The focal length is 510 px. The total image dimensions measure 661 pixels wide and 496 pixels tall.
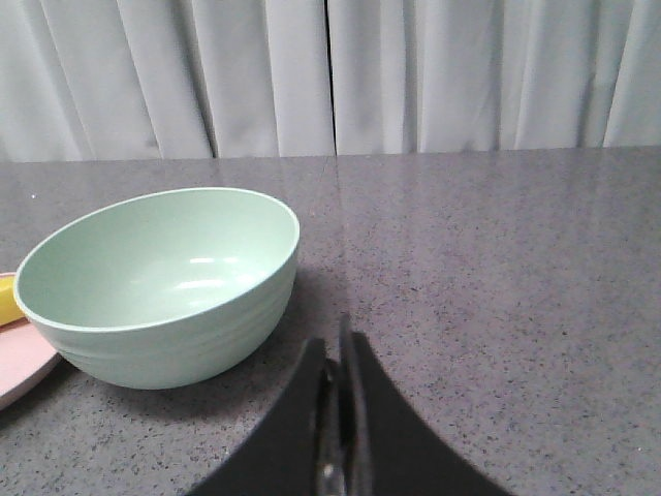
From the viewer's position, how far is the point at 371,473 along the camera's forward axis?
66 mm

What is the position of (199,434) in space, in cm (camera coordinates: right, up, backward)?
(-8.5, -13.2, -34.1)

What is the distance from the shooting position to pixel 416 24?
2.276 ft

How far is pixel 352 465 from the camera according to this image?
85mm

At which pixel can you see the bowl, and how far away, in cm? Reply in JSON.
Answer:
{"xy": [156, 284], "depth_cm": 45.8}

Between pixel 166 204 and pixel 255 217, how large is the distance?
0.082m

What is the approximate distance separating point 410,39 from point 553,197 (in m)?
0.288

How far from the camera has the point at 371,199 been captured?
0.644 metres

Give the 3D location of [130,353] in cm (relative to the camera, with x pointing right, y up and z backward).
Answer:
(-11.6, -7.0, -30.2)

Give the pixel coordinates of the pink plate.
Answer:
(21, 373)

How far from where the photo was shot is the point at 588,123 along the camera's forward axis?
73.2 centimetres

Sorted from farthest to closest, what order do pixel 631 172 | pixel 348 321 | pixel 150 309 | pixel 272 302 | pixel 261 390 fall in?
pixel 631 172 → pixel 150 309 → pixel 348 321 → pixel 261 390 → pixel 272 302

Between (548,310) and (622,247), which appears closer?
(548,310)

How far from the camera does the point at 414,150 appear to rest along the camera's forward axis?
791 mm

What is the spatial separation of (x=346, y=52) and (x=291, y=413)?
697 millimetres

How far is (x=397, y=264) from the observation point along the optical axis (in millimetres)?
509

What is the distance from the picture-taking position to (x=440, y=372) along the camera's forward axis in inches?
14.74

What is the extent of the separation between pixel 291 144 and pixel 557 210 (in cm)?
40.3

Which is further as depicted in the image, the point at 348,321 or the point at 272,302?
the point at 348,321
